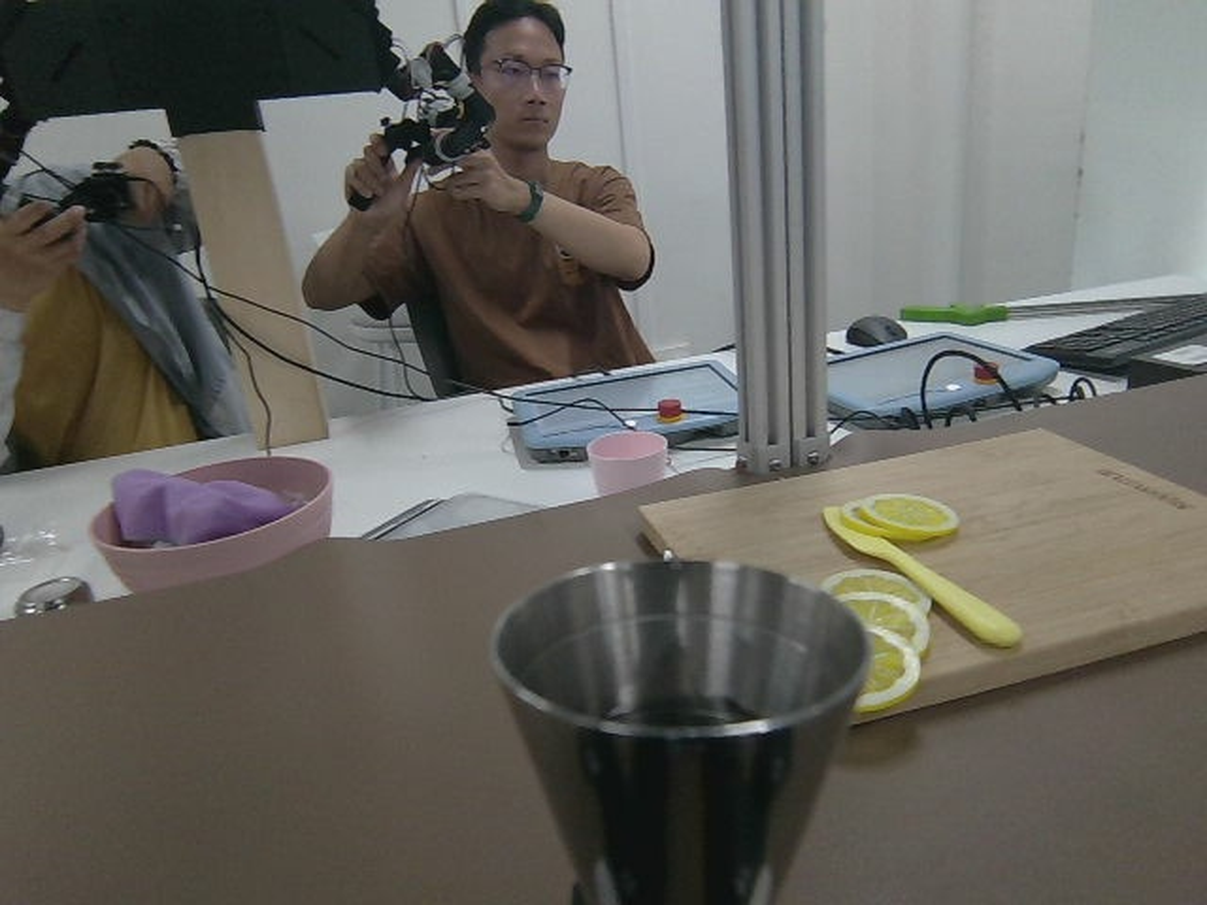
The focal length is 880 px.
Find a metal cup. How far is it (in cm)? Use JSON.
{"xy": [681, 756], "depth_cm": 13.0}
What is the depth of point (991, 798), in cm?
34.9
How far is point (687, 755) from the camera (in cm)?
13.0
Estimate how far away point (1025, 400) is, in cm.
105.2
